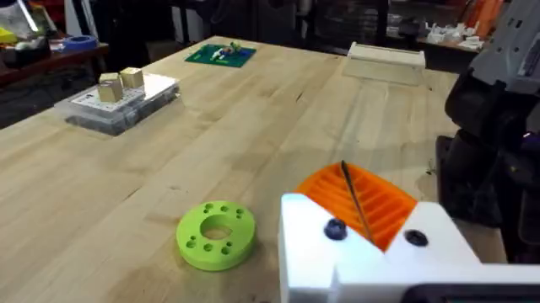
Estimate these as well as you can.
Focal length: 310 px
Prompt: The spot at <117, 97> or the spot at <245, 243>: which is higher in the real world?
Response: spot at <117, 97>

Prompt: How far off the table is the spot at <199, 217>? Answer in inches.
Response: 0.8

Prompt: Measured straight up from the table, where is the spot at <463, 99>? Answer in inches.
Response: 5.2

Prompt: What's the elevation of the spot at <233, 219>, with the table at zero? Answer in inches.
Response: 0.8

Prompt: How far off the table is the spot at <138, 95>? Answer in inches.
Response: 1.4

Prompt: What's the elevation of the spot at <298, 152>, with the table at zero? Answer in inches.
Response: 0.0

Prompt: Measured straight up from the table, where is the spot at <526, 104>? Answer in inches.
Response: 5.7

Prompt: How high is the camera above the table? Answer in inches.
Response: 11.4

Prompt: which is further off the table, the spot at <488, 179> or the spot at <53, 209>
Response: spot at <488, 179>

